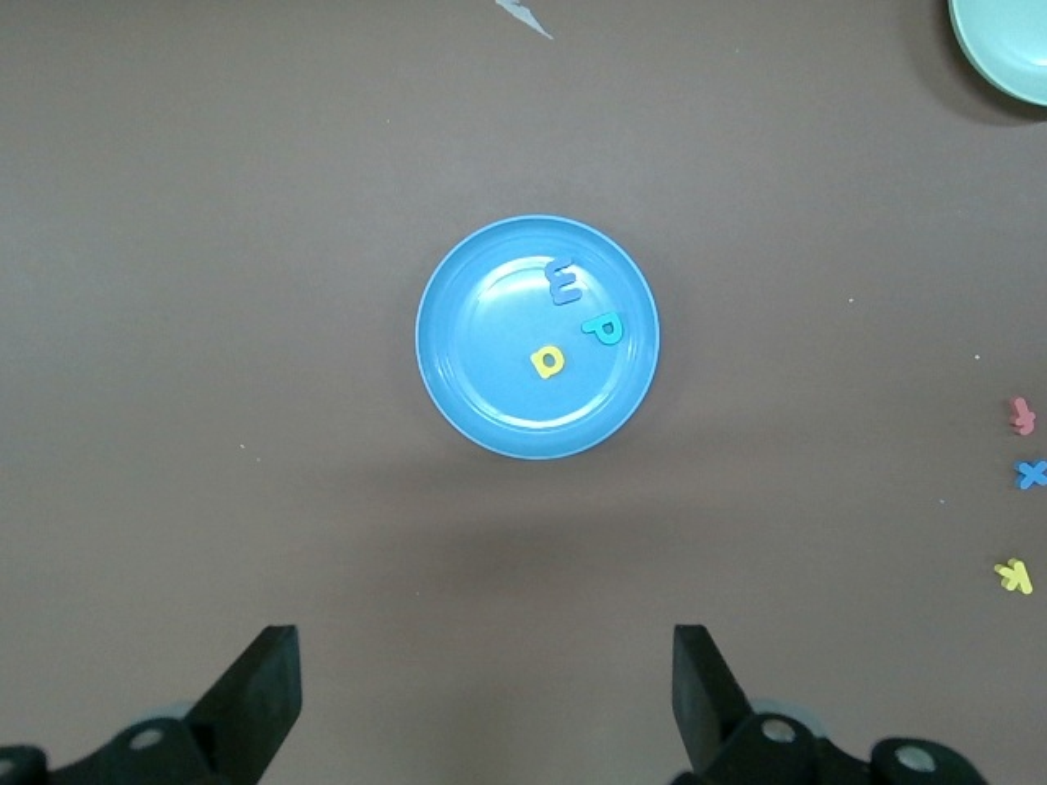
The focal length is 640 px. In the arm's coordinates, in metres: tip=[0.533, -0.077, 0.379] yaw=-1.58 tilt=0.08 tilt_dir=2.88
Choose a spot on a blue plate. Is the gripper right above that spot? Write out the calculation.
Blue plate: pixel (535, 334)
Going straight down, the gripper lands at: (525, 398)
Error right in the image ≈ 0.010 m
Error up in the image ≈ 0.053 m
Image right, in the arm's axes = (cos(yaw), sin(yaw)) = (cos(-1.58), sin(-1.58)) = (-0.009, -1.000)
Image up, in the arm's axes = (-sin(yaw), cos(yaw)) = (1.000, -0.009)
Move = error right × image right + error up × image up = 0.010 × (-0.009, -1.000) + 0.053 × (1.000, -0.009) = (0.053, -0.010) m
New position = tip + move = (0.533, -0.077) + (0.053, -0.010) = (0.586, -0.087) m
Distance to move = √(0.053² + (-0.010)²) = 0.054 m
Lined up (within 0.02 m)? 0.054 ≥ 0.02, so no
